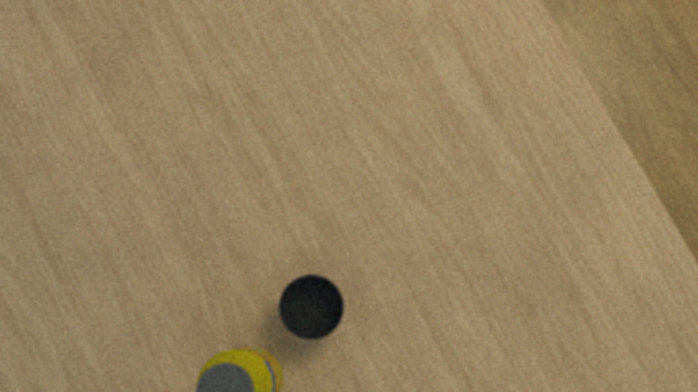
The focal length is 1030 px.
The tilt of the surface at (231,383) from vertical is 90 deg.
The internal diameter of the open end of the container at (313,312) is 0.04 meters.
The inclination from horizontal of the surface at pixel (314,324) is 1 deg.
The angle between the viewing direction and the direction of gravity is 7 deg.
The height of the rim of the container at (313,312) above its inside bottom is 0.02 meters.
